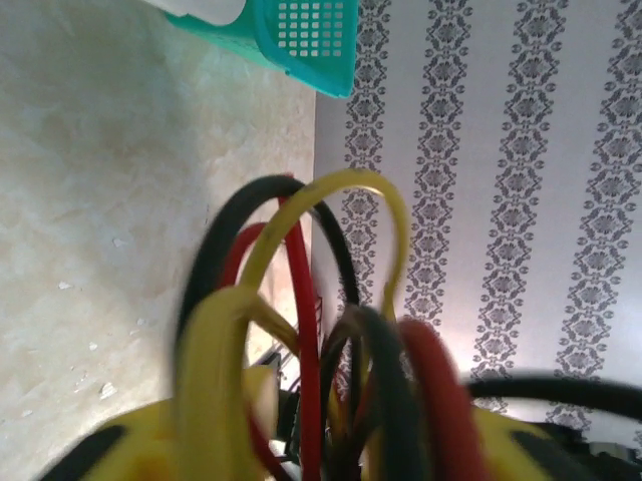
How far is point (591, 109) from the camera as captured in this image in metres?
0.599

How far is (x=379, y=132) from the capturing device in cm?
71.4

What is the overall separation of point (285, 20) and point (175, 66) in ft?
0.671

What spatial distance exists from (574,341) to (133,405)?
2.262ft

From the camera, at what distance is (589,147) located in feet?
2.000

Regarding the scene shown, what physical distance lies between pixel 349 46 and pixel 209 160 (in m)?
0.231

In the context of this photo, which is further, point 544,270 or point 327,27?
point 544,270

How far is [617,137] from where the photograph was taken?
595 millimetres

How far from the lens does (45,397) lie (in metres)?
0.255

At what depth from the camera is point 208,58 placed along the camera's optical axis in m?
0.380

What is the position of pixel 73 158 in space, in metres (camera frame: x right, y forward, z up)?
(-0.158, 0.257, 0.056)

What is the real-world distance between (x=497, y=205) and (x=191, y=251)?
20.60 inches

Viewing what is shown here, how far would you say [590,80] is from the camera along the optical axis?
0.593m

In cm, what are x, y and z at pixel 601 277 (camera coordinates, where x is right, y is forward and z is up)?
(46.9, 63.8, -5.4)

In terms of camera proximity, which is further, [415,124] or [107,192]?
[415,124]

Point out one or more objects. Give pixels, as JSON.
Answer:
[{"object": "cables", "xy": [301, 300]}]

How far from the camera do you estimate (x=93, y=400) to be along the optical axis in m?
0.292

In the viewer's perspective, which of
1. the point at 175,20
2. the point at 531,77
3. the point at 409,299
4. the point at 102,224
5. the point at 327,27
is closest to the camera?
the point at 102,224
